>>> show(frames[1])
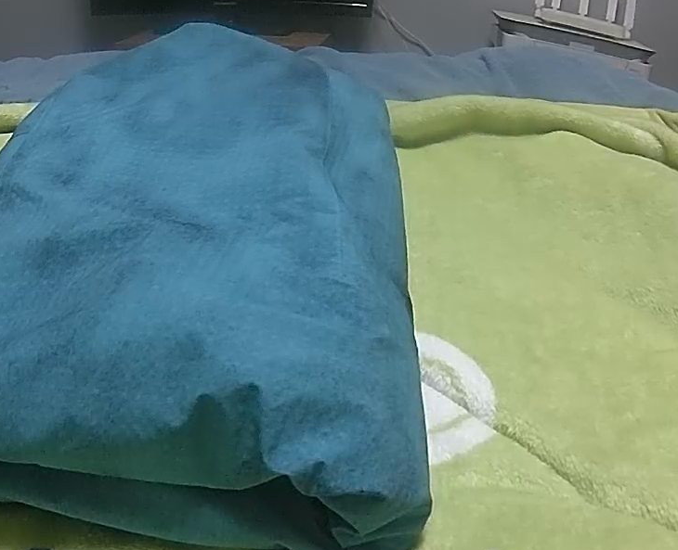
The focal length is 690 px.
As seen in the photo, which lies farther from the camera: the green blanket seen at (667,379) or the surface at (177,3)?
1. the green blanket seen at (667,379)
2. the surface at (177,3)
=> 2
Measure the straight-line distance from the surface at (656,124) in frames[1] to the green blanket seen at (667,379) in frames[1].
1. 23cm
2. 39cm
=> 2
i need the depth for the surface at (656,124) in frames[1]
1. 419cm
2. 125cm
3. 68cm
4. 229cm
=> 3
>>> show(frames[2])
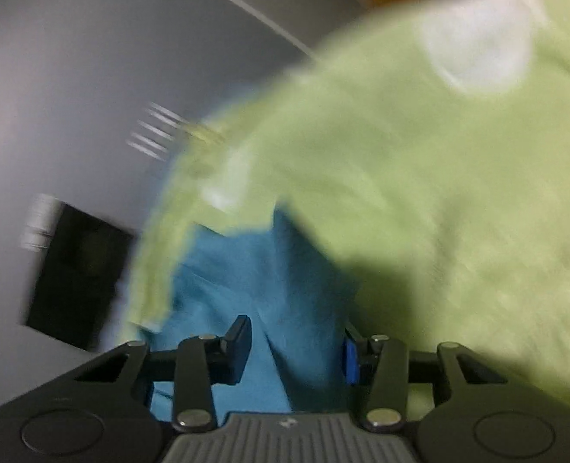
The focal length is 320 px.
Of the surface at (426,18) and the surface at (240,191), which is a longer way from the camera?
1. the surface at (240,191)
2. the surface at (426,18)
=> 1
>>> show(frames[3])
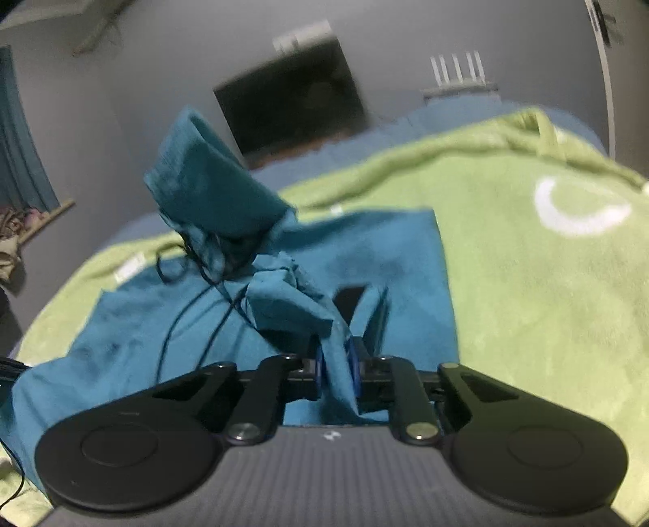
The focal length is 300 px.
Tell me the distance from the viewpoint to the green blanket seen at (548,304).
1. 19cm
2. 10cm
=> 1
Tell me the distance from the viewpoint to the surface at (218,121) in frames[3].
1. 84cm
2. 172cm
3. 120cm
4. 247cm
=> 2
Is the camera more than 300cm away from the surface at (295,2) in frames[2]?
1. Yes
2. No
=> 2
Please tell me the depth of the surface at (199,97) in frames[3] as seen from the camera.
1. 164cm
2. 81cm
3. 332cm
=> 1
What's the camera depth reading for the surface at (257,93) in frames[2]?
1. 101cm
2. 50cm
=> 2
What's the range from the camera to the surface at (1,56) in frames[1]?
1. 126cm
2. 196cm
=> 2
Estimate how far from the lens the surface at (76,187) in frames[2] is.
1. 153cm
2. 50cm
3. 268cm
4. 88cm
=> 1
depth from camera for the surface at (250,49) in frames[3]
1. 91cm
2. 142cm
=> 2
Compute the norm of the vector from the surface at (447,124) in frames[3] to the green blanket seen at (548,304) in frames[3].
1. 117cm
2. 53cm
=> 2
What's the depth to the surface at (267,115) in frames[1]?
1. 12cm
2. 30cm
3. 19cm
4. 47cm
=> 4
